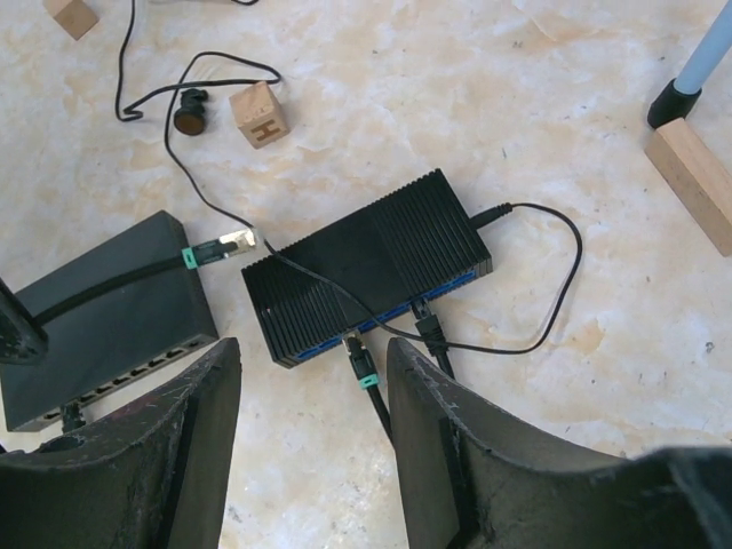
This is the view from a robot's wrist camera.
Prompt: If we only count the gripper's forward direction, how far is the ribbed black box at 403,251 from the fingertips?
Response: Around 0.118 meters

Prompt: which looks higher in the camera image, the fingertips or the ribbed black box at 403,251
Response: The ribbed black box at 403,251

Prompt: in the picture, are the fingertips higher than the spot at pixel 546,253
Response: No

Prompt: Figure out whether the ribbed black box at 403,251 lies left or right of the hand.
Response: Right

